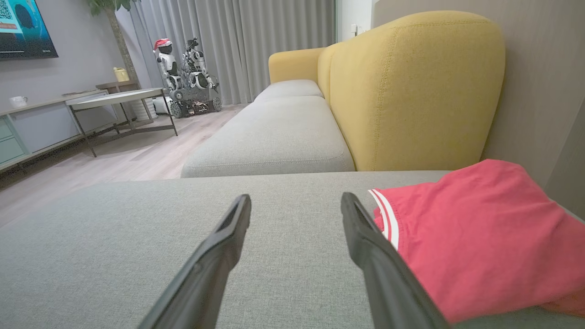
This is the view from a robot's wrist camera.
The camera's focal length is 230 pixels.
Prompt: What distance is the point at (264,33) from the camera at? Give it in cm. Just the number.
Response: 327

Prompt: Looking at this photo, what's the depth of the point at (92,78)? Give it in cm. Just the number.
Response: 247

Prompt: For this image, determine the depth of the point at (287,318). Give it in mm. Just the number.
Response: 221

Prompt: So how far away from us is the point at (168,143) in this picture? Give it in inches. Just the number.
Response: 83

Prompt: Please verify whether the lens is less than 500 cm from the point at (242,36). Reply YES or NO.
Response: YES.

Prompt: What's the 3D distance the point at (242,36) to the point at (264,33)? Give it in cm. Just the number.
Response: 32

